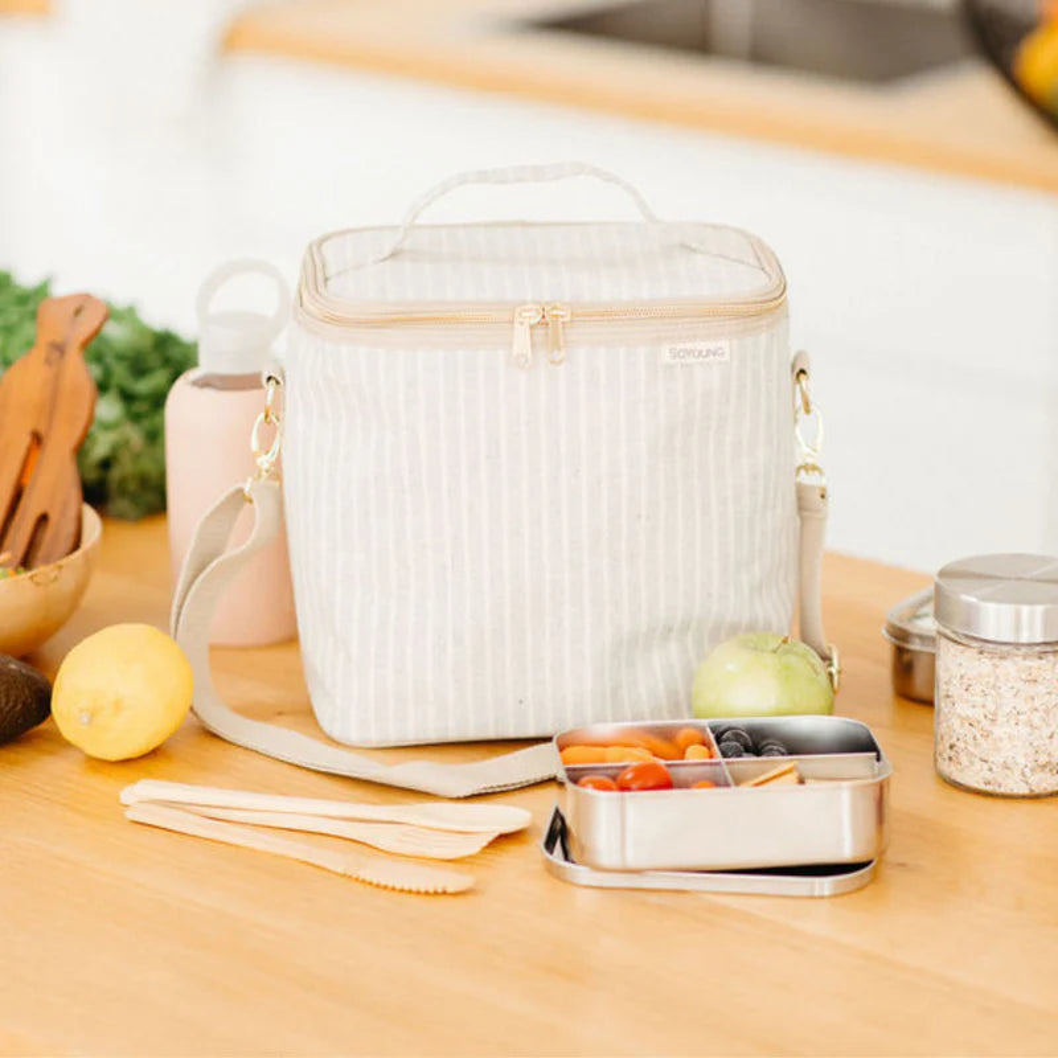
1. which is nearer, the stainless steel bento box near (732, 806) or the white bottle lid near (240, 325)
The stainless steel bento box is nearer.
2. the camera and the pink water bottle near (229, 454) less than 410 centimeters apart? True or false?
true
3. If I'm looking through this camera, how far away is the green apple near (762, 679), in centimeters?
About 155.3 centimeters.
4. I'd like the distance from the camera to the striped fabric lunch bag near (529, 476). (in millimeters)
About 1588 millimeters from the camera.
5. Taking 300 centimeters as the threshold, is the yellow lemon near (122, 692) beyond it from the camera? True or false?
false
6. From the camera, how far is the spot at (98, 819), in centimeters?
Depth: 154.1 centimeters.
